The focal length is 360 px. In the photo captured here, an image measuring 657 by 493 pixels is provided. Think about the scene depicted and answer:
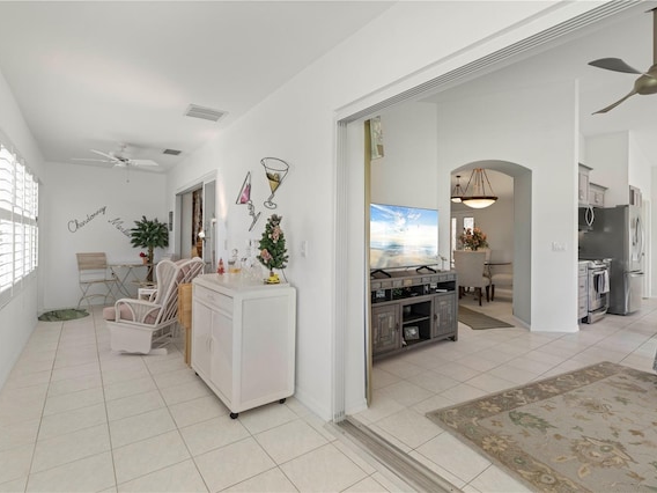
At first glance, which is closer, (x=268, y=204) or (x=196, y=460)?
(x=196, y=460)

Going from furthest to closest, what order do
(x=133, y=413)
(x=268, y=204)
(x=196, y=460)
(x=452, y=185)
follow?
(x=452, y=185), (x=268, y=204), (x=133, y=413), (x=196, y=460)

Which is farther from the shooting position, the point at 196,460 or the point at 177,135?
the point at 177,135

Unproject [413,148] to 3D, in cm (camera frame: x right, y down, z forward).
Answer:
(115, -132, 478)

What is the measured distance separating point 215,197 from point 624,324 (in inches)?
246

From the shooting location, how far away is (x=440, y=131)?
512cm

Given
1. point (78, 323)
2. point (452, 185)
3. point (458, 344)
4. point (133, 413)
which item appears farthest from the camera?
point (452, 185)

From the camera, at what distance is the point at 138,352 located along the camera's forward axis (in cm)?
400

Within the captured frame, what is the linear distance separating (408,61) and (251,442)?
2498mm

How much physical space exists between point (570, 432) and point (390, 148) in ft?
11.1

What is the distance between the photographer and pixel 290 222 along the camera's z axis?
3.09 meters

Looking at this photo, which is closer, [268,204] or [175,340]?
[268,204]

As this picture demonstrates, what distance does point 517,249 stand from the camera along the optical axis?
17.0 ft

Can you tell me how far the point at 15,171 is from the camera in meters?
3.74

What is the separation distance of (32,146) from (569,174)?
7.25 metres

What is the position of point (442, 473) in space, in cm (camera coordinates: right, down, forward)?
(63, 125, 194)

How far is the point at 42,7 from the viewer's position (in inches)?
88.6

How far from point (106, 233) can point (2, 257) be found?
413cm

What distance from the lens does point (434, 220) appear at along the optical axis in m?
4.47

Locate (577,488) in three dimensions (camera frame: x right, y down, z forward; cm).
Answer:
(128, 124, 178)

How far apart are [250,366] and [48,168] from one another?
6362mm

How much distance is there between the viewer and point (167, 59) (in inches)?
112

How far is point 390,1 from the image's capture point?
2.09 metres
